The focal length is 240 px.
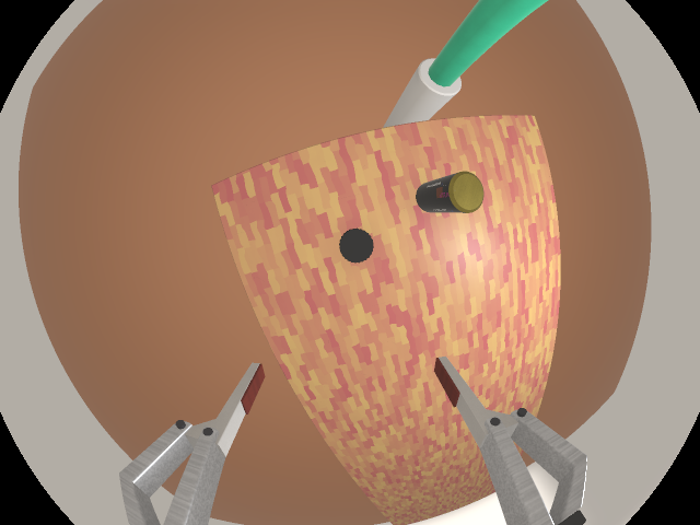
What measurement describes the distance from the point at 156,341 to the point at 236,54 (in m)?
2.009

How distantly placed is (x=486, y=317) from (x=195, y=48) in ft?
6.837

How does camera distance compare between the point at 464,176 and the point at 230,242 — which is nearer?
the point at 464,176

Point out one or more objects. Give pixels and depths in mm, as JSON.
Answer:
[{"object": "cap", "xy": [356, 245], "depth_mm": 383}, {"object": "can", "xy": [451, 194], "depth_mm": 258}]

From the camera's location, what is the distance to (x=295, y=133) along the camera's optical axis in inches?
42.03

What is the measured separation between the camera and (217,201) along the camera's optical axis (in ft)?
1.204

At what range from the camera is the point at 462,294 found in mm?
428

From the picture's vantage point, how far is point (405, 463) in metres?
0.543

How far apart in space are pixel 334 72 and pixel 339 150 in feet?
3.490

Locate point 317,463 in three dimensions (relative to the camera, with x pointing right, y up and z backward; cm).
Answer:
(-28.9, -179.8, -157.2)

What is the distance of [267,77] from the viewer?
98.0 cm

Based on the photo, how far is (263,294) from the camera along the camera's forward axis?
40.6 centimetres

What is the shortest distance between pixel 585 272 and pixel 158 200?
10.854ft

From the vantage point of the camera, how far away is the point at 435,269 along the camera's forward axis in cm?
41.4

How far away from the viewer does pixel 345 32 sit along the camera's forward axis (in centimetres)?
93.5

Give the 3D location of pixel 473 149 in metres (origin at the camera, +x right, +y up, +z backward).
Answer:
(0.233, 0.215, -0.372)

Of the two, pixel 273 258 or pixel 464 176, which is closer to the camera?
pixel 464 176

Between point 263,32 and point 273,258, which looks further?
point 263,32
